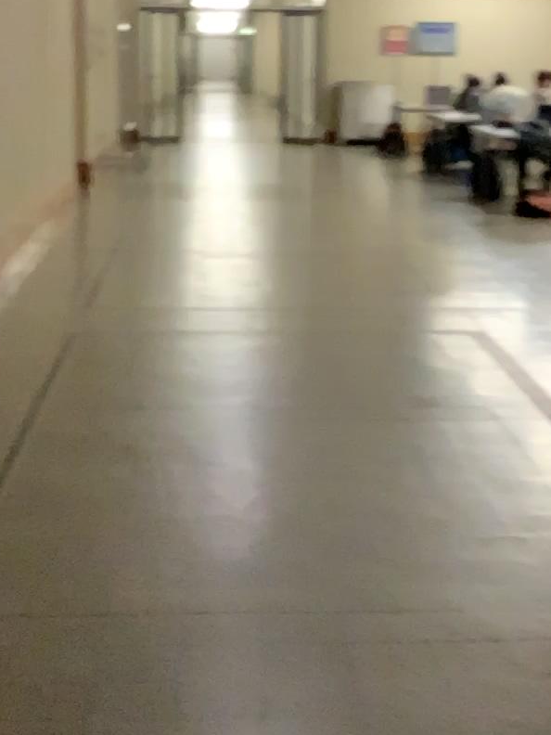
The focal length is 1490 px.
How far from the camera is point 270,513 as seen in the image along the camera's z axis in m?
4.55

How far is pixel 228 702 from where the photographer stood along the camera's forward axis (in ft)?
10.9

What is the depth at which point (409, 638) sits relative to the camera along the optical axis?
365cm

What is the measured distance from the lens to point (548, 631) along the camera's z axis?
369cm

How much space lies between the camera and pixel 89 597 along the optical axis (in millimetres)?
3894
